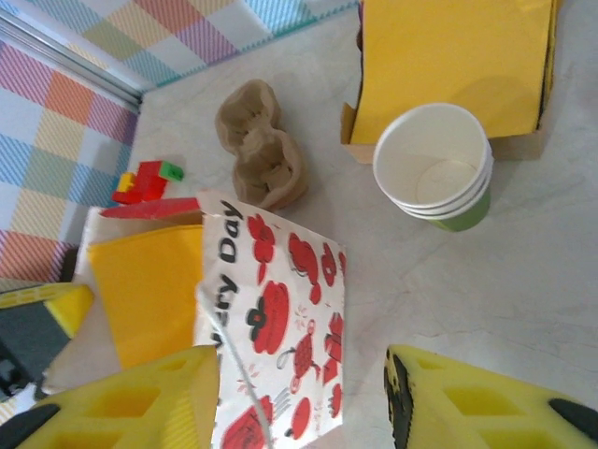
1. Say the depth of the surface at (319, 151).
53 cm.
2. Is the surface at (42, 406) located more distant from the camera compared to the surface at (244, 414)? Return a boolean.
False
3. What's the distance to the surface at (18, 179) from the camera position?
70 cm.
